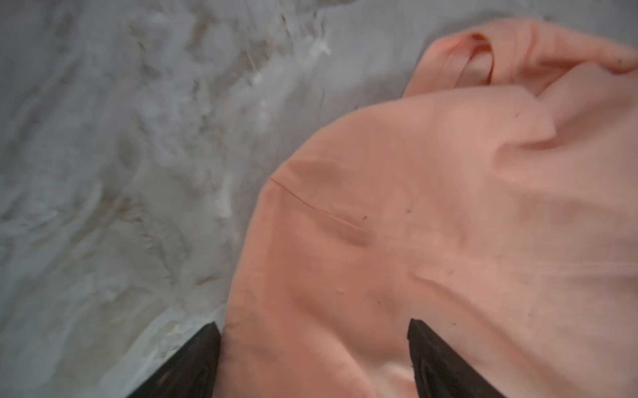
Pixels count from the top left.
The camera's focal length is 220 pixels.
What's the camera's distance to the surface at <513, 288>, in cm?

12.2 centimeters

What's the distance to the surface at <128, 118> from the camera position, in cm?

12.2 centimeters

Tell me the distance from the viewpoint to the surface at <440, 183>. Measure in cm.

11.9 centimeters

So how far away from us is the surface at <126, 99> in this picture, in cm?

12.2 centimeters

